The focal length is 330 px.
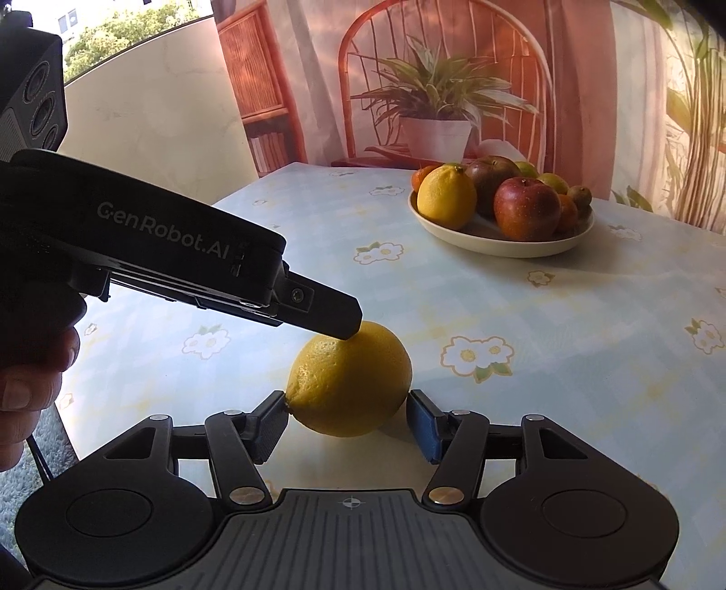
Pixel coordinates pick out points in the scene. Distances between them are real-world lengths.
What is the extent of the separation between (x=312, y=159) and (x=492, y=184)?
21.69 inches

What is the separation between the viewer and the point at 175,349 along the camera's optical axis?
0.26 meters

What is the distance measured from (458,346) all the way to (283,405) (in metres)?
0.12

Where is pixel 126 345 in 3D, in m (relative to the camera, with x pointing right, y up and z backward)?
(-0.211, -0.027, -0.274)

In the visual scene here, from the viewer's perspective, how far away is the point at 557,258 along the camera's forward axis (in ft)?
0.85

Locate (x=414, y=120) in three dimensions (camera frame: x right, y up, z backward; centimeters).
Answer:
(12.3, 36.3, -54.4)

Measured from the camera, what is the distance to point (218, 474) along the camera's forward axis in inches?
2.49

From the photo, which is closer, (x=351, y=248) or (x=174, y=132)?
(x=351, y=248)

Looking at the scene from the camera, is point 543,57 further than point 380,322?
Yes

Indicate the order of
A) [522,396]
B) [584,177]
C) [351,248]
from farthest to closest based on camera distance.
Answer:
1. [584,177]
2. [351,248]
3. [522,396]

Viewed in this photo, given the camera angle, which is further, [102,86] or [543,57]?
[102,86]

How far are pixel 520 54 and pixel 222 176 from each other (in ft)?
3.10

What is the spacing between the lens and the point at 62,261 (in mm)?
82

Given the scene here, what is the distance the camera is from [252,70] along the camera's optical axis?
0.62 meters

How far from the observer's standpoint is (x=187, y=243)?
7.6cm

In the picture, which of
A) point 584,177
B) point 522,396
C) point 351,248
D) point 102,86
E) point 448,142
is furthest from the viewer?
point 102,86

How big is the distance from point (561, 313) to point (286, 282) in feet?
0.65

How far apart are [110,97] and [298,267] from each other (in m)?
1.01

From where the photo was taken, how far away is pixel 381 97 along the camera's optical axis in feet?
1.79

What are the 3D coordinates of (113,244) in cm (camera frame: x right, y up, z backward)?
(-5.6, 1.7, -6.6)

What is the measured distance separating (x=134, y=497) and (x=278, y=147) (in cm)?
84.5

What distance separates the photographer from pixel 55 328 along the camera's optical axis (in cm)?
8.6

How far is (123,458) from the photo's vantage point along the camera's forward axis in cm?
6.6
